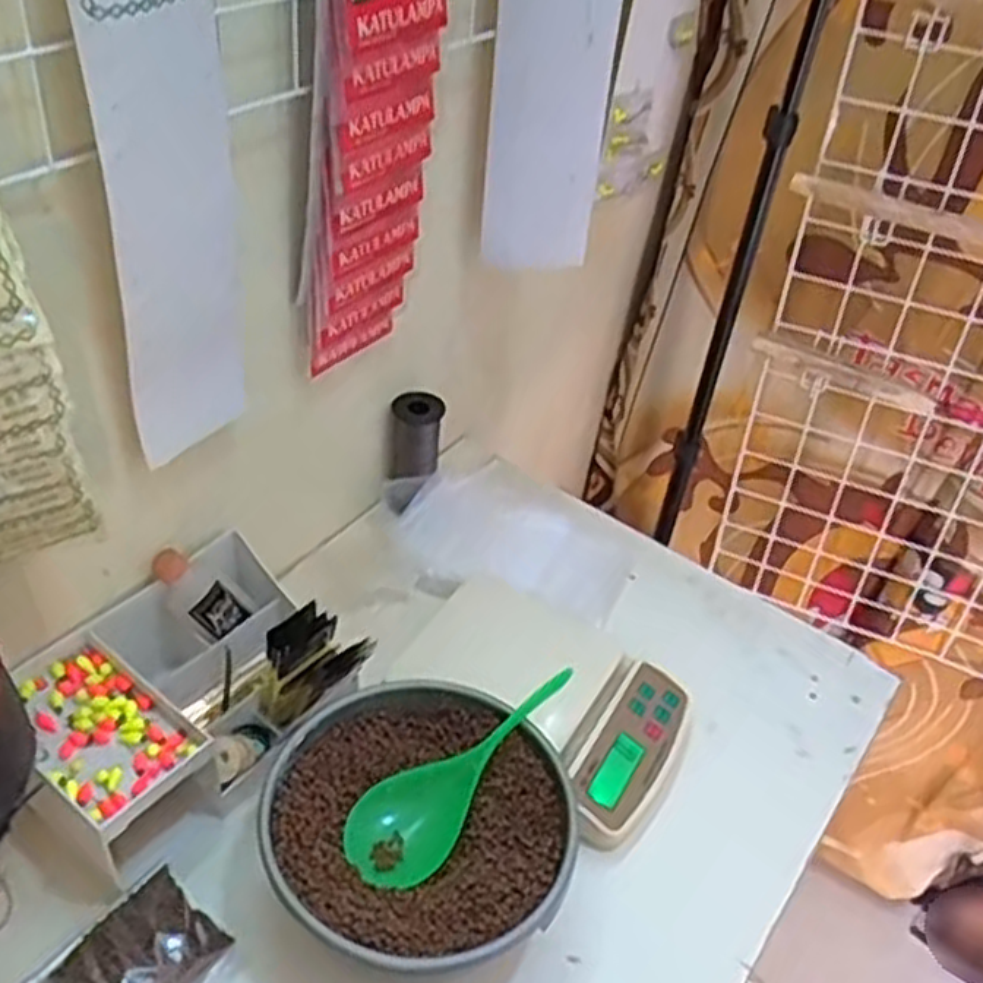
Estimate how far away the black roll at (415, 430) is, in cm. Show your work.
Opposite edges: (419, 391), (410, 478)
Real size ~ 8.3 cm
Apparent size = sqrt((419 - 410)**2 + (478 - 391)**2) = 87 px
Focal length ~ 1000 px
Depth = focal length * real size / apparent size = 1000 * 8.3 / 87 = 95.4 cm
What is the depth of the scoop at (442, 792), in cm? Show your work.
Opposite edges: (360, 879), (571, 668)
Real size ~ 19.9 cm
Apparent size = sqrt((571 - 360)**2 + (879 - 668)**2) = 298 px
Depth = focal length * real size / apparent size = 1000 * 19.9 / 298 = 66.8 cm
